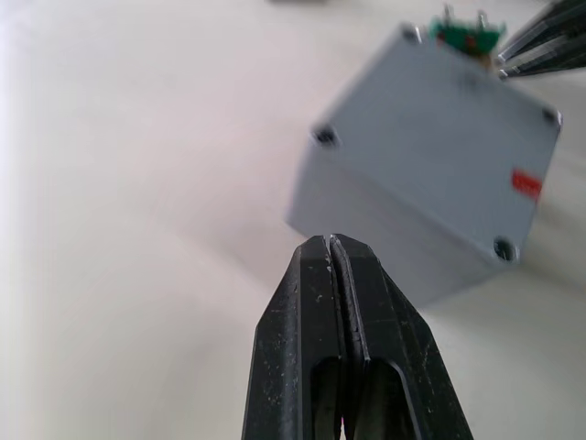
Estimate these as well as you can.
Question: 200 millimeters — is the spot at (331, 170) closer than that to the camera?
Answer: Yes

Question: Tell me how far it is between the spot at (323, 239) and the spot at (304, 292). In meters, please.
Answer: About 0.032 meters

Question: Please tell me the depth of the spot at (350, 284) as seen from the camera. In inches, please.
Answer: About 2.7 inches

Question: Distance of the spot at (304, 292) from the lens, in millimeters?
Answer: About 66 millimeters

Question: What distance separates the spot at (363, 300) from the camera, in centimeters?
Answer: About 6.4 centimeters

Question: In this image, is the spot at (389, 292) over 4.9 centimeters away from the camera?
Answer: Yes

